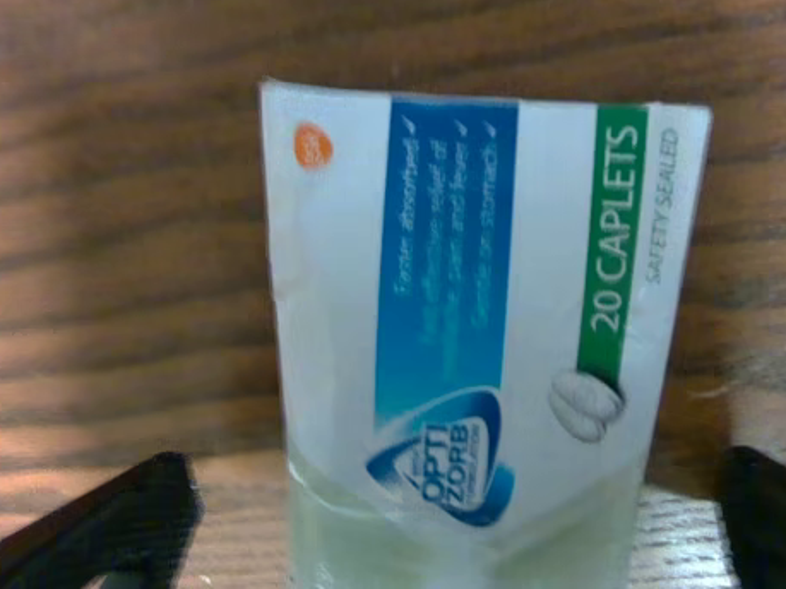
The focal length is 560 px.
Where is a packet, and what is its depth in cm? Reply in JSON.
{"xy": [480, 218], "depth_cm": 6.1}
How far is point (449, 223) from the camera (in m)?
0.06
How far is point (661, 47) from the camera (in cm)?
8.5
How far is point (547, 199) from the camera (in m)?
0.06
